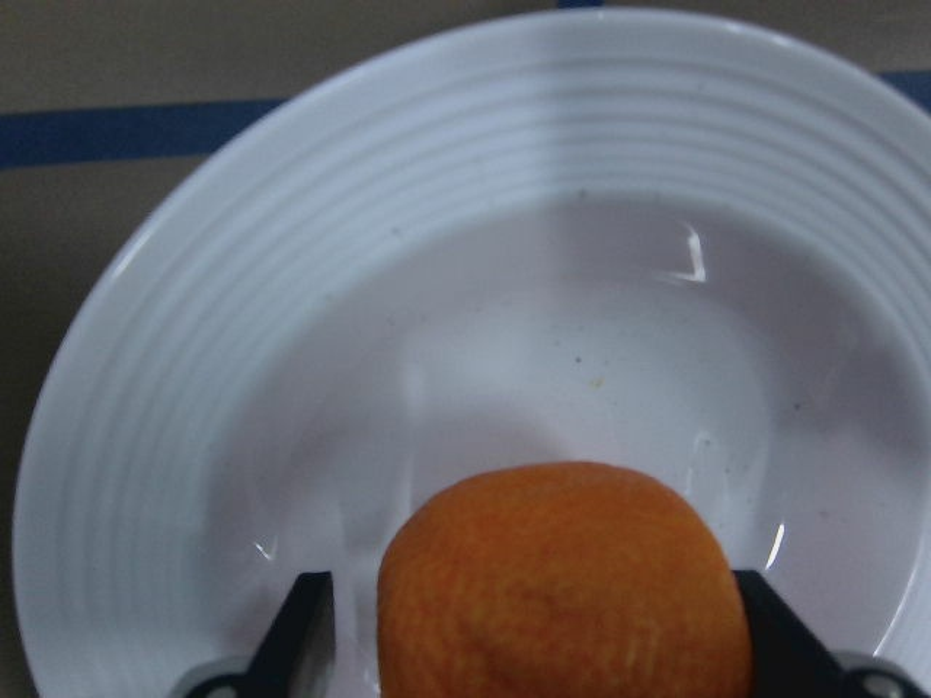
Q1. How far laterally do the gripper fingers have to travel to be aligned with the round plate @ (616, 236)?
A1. 1.6 centimetres right

